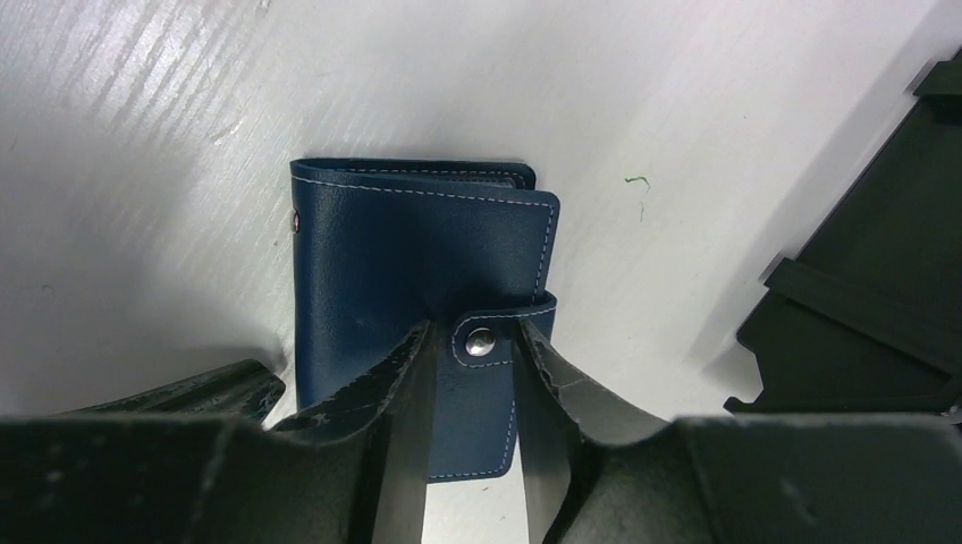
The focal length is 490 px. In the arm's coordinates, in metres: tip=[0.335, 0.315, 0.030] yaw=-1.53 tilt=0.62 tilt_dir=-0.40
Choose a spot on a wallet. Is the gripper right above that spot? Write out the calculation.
Wallet: at (425, 232)
Where the gripper would land: (471, 325)
Offset right in the image: about -0.012 m
Offset up in the image: about 0.029 m
Image right, in the arm's axes = (cos(yaw), sin(yaw)) = (cos(-1.53), sin(-1.53)) = (0.041, -0.999)
Image up, in the arm's axes = (-sin(yaw), cos(yaw)) = (0.999, 0.041)
Move = offset right * image right + offset up * image up = -0.012 * (0.041, -0.999) + 0.029 * (0.999, 0.041) = (0.028, 0.013) m
Target = tip + move = (0.335, 0.315) + (0.028, 0.013) = (0.363, 0.328) m
Length of the move = sqrt(0.028^2 + 0.013^2) = 0.031 m
Lined up (within 0.02 m)? 0.031 >= 0.02, so no
